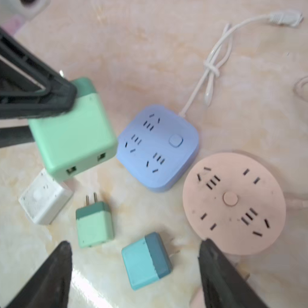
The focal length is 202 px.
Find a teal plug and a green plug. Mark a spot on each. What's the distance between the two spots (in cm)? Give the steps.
Teal plug: at (147, 260), depth ≈ 21.7 cm
Green plug: at (77, 130), depth ≈ 10.8 cm
Offset across the image ≈ 13.5 cm
Depth offset = 21.7 - 10.8 = 10.9 cm
Distance = √(offset across the image² + depth offset²) = √(13.5² + 10.9²) = 17.4 cm
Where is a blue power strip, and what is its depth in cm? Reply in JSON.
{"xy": [159, 146], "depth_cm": 26.4}
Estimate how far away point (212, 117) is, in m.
0.293
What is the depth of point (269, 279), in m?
0.201
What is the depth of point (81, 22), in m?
0.500
